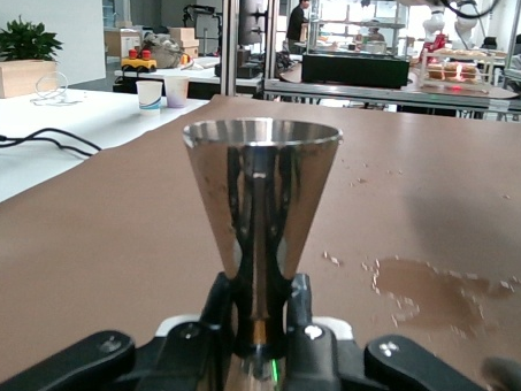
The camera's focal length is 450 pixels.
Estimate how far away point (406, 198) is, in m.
0.66
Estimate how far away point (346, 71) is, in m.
1.99
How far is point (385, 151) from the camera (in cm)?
91.8
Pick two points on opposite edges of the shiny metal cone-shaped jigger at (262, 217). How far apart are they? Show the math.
Real size ≈ 6.9 cm
Edge pixels: (262, 119), (262, 353)
Size in pixels = 353 - 119 = 234 px
